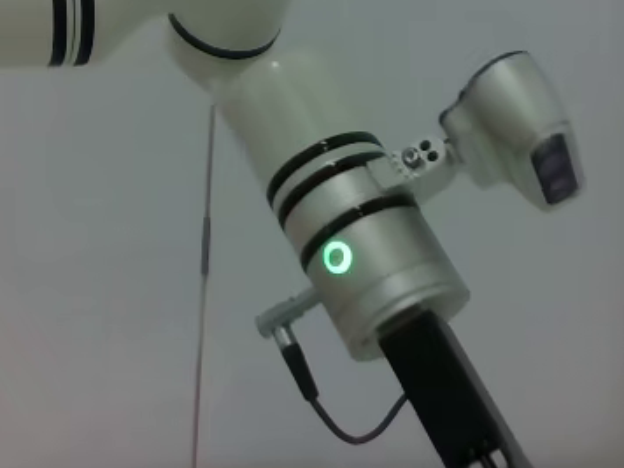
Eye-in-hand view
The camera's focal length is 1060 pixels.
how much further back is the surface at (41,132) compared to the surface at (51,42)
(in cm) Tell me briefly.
That's about 31.2 centimetres.
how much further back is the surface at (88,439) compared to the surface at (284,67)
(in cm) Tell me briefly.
That's about 31.6 centimetres.
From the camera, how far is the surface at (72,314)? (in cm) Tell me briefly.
Maybe 78.2 centimetres.
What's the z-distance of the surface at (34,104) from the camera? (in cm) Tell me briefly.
The camera is 74.6 centimetres from the surface at (34,104).
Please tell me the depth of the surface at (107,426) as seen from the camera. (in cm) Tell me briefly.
Roughly 80.8 centimetres.
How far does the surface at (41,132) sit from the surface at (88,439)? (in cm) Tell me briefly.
My estimate is 23.3 centimetres.
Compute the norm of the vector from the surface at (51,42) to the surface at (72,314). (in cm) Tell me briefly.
Roughly 37.6 centimetres.
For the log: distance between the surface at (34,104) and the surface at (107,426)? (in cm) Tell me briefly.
Roughly 24.7 centimetres in a straight line.
